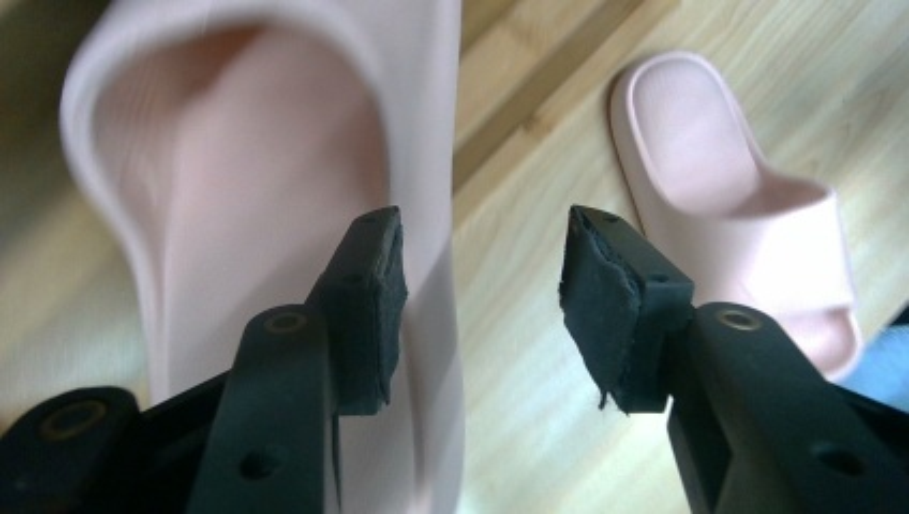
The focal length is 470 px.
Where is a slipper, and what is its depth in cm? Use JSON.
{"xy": [740, 221], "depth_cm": 27.7}
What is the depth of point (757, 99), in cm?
35.5
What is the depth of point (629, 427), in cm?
34.0
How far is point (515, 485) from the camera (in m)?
0.34
